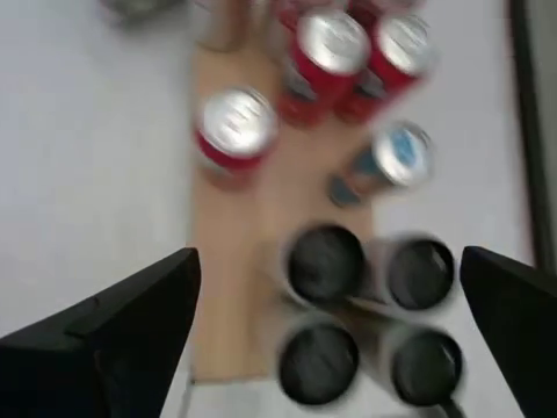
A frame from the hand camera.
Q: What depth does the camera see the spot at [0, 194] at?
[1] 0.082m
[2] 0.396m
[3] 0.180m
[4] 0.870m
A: [2] 0.396m
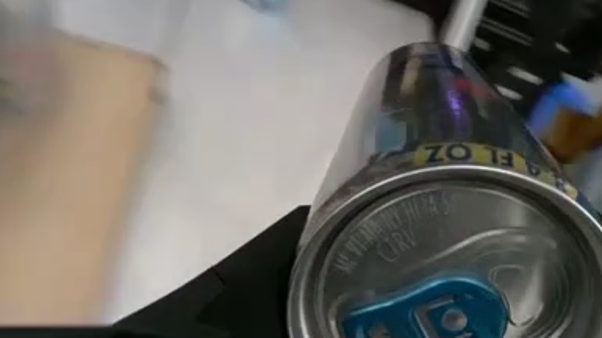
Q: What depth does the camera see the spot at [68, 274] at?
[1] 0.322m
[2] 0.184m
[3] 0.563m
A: [1] 0.322m
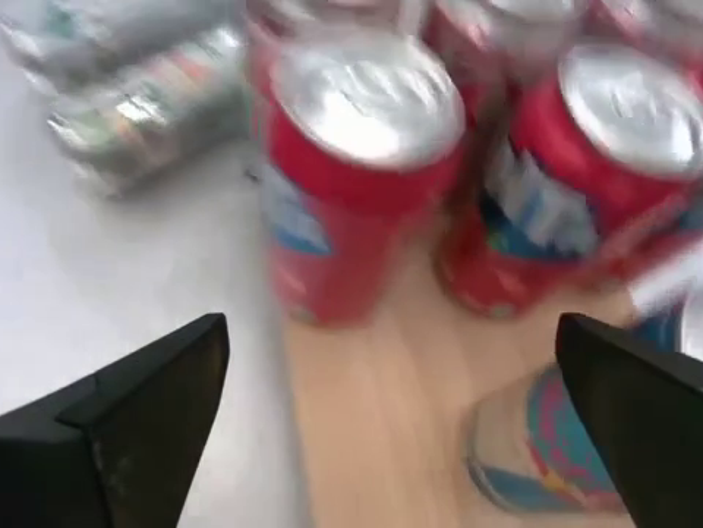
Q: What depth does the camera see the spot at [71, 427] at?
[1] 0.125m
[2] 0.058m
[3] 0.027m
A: [2] 0.058m
